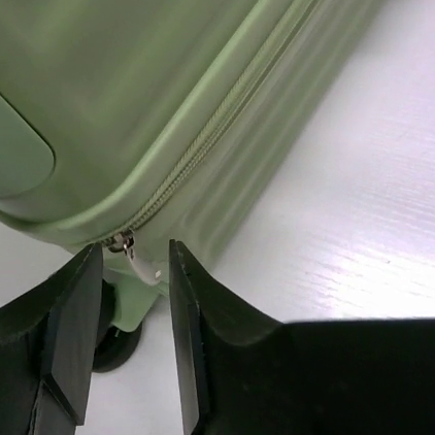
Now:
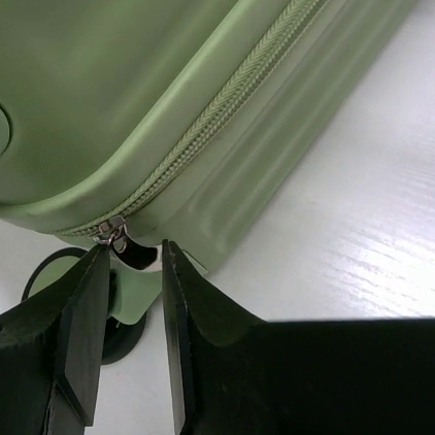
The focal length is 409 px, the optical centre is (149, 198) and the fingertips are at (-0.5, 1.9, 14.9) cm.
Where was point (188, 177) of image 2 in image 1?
[180, 197]
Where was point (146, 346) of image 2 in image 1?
[143, 354]
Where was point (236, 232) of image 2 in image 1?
[218, 243]
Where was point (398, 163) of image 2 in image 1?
[350, 179]
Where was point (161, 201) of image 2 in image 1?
[160, 216]
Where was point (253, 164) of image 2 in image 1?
[230, 184]
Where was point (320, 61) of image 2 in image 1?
[281, 96]
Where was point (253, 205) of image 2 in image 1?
[231, 219]
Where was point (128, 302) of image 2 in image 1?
[126, 310]
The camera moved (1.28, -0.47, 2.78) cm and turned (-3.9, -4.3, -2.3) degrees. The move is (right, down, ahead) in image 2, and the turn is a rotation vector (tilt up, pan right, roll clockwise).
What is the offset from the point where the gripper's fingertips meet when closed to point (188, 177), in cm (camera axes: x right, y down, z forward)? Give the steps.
Same point in image 1: (180, 197)
Lens distortion: small
With the camera's turn undone = (180, 197) rotated by (3.9, 4.3, 2.3) degrees = (212, 171)
Shift in x = 212 - 188 = 24 px
Pixels from centre = 212 - 149 = 63 px
Depth = (focal length · move right - pixels from centre · move ahead) / shift = (409 · 1.28 - 63 · 2.78) / 24 = (523.52 - 175.14) / 24 = 348.38 / 24 = 14.5 cm
Right of the camera = (x - centre x) · depth / focal length = (188 - 149) · 14.5 / 409 = 1.4 cm
Down from the camera = (y - centre y) · depth / focal length = (177 - 198) · 14.5 / 409 = -0.7 cm
From the fingertips = (right, down, depth) - fingertips = (1.4, -0.7, 14.5) - (-0.5, 1.9, 14.9) = (1.9, -2.6, -0.4) cm
Is that point where the fingertips would close? no
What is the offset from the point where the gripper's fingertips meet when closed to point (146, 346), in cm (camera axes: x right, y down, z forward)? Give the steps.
Same point in image 1: (143, 354)
Lens distortion: small
With the camera's turn undone = (143, 354) rotated by (3.9, 4.3, 2.3) degrees = (168, 323)
Shift in y = 323 - 346 = -23 px
Pixels from centre = 323 - 198 = 125 px
Depth = (focal length · move down - pixels from centre · move ahead) / shift = (409 · (-0.47) - 125 · 2.78) / (-23) = (-192.23 - 347.5) / (-23) = -539.73 / (-23) = 23.5 cm
Right of the camera = (x - centre x) · depth / focal length = (146 - 149) · 23.5 / 409 = -0.2 cm
Down from the camera = (y - centre y) · depth / focal length = (346 - 198) · 23.5 / 409 = 8.5 cm
From the fingertips = (right, down, depth) - fingertips = (-0.2, 8.5, 23.5) - (-0.5, 1.9, 14.9) = (0.3, 6.6, 8.6) cm
Is that point where the fingertips would close? no
